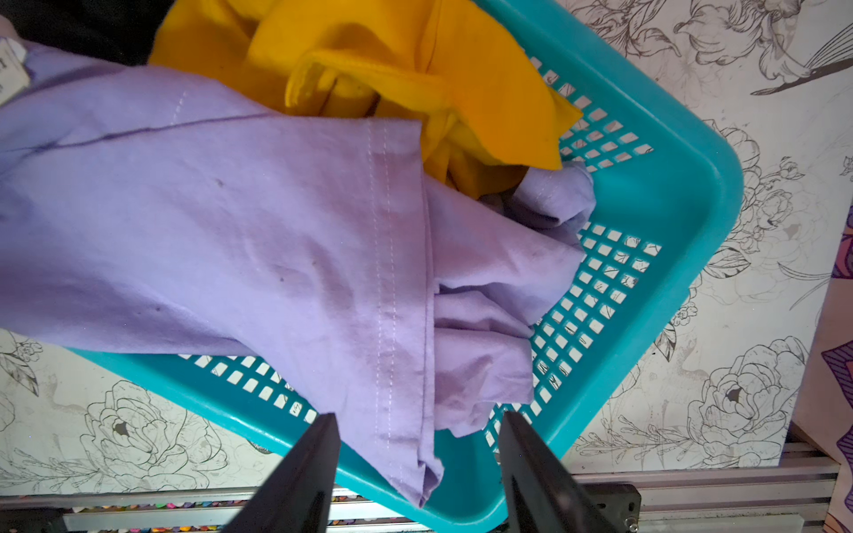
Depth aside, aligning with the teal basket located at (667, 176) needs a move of 13.6 cm right and 5.3 cm up.
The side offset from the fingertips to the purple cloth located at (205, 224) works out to 9.1 cm left.
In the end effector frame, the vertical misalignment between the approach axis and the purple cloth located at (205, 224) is 4.4 cm up.
